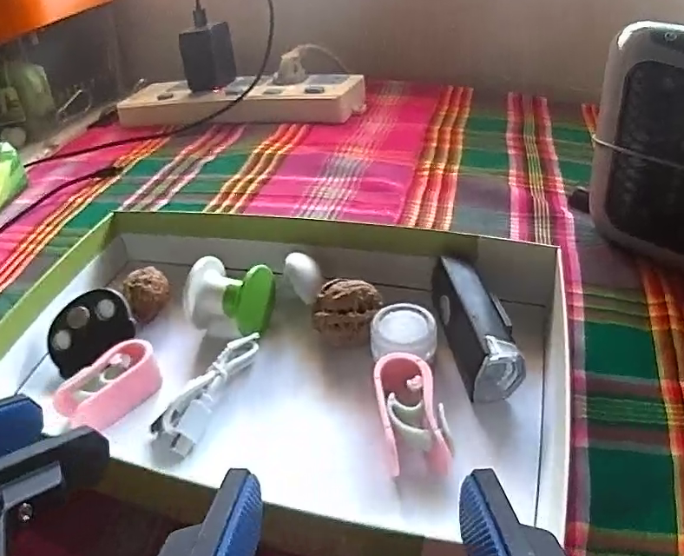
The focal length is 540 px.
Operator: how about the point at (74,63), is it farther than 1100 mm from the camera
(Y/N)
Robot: N
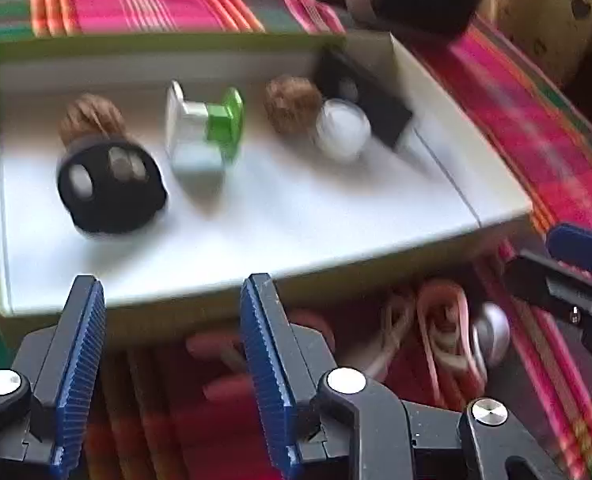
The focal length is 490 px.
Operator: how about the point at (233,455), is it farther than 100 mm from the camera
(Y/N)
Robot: Y
